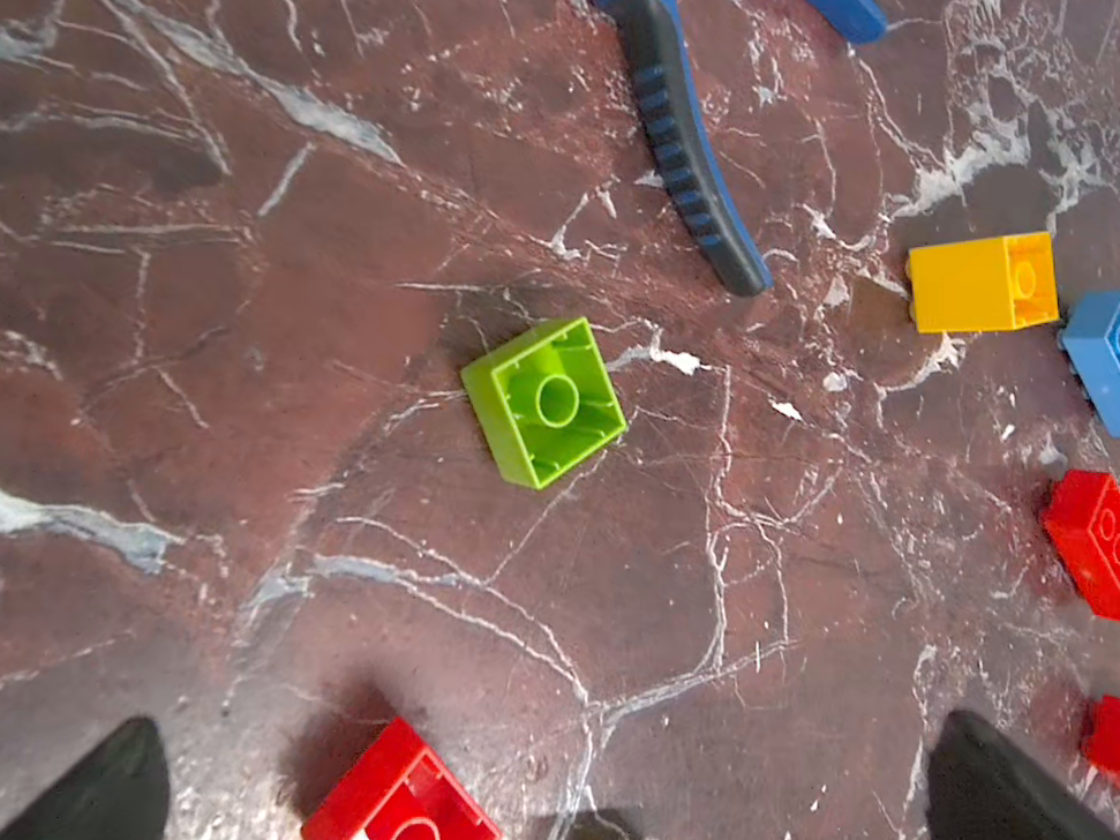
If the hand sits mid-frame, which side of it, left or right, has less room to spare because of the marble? Left.
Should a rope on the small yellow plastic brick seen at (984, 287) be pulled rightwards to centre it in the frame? No.
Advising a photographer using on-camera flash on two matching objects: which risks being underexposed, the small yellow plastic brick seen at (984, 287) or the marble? The small yellow plastic brick.
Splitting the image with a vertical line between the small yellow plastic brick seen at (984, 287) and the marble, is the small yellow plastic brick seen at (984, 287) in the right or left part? Right.
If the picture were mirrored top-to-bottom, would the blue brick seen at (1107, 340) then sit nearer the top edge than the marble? Yes.
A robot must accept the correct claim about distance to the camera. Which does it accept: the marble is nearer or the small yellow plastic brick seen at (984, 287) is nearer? The marble is nearer.
